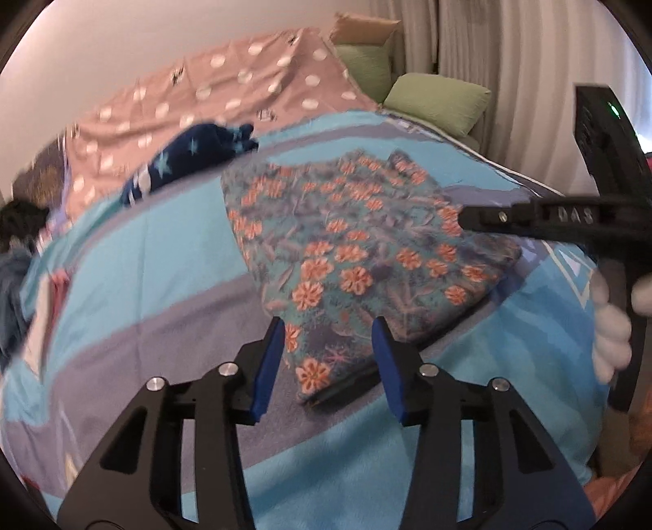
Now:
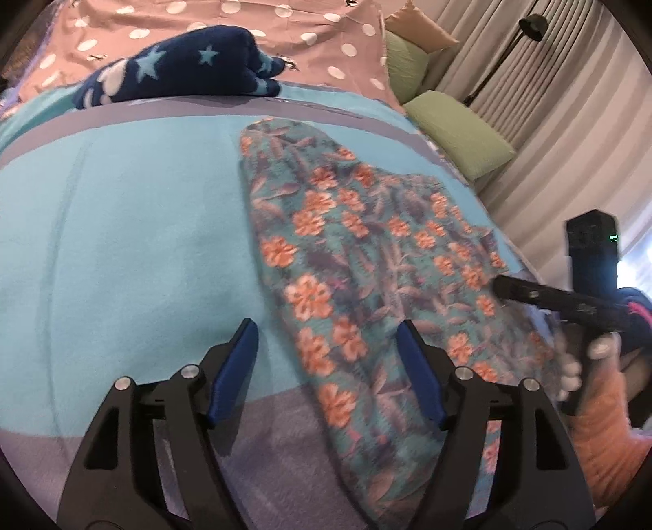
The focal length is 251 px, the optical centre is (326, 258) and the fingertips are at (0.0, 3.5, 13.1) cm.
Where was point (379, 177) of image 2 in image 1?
[295, 171]
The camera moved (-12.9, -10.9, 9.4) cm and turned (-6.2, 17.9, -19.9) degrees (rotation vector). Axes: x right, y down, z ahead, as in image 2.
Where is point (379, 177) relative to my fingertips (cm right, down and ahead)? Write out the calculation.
Match in image 1: (295, 171)
Lens distortion: small
Corrected for the turn = (295, 171) rotated by (6.2, -17.9, 19.9) degrees = (250, 111)
Disparity in x = 250 - 379 = -129 px
Pixels from centre = 250 - 326 = -76 px
Depth = (focal length · move right - pixels from centre · move ahead) / disparity = (251 · (-12.9) - (-76) · 9.4) / (-129) = (-3237.9 - (-714.4)) / (-129) = -2523.5 / (-129) = 19.6 cm
Right of the camera ≈ 4.4 cm
Down from the camera ≈ -6.6 cm
Offset = (right, down, depth) - fingertips = (4.4, -6.6, 19.6) - (0.0, 3.5, 13.1) = (4.4, -10.1, 6.5) cm
Between the fingers? no
